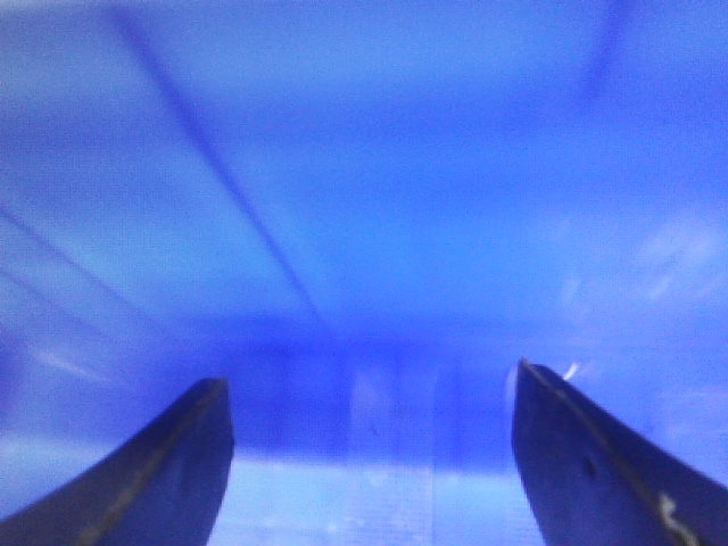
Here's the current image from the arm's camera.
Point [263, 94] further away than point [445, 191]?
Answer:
no
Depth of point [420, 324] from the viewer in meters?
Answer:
0.20 m
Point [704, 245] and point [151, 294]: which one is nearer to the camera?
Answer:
point [704, 245]
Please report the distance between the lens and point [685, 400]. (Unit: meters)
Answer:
0.20 m
